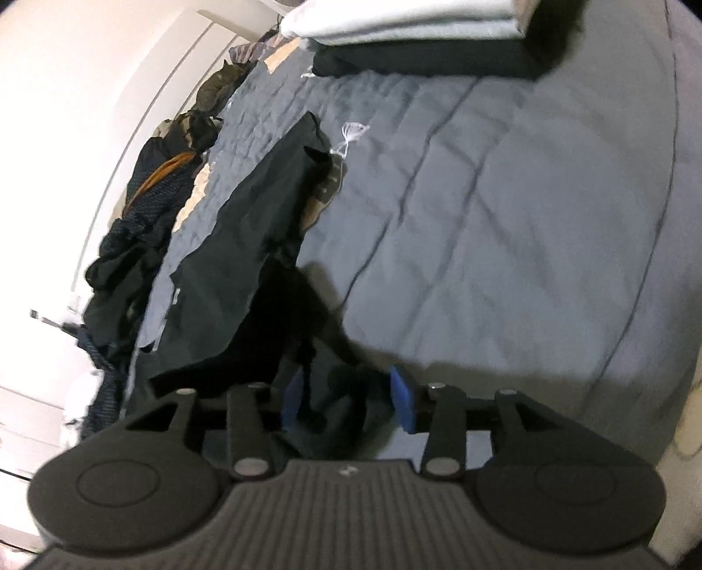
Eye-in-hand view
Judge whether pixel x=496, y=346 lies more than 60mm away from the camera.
yes
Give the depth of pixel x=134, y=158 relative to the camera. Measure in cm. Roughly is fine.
That's 132cm.
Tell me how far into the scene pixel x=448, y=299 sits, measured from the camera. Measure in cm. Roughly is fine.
Estimated at 18cm.
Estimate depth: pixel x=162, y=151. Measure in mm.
That's 855mm.
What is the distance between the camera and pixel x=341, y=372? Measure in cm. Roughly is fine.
Depth: 16cm.
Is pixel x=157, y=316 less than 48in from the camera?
yes
